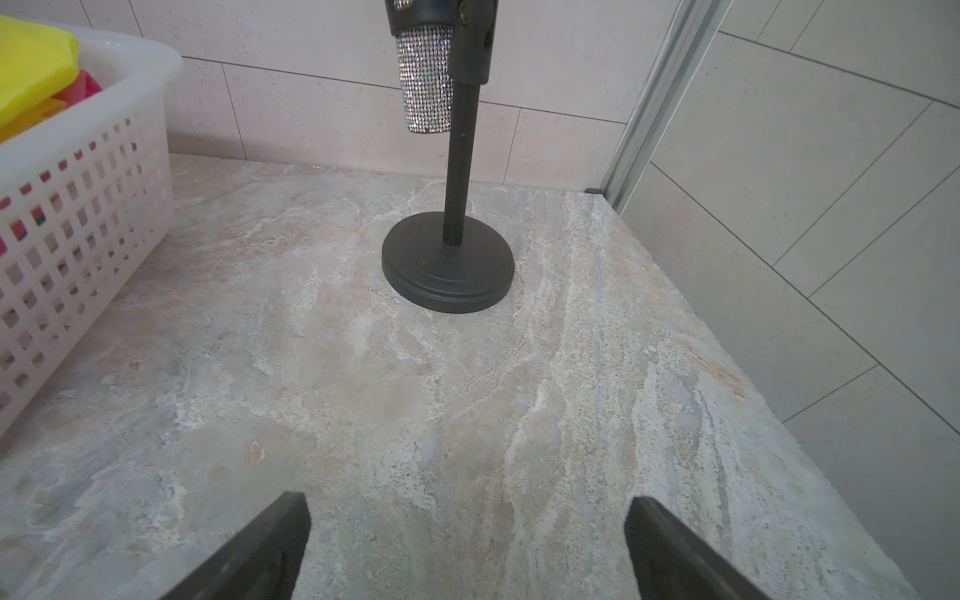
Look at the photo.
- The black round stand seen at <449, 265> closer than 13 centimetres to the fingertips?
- No
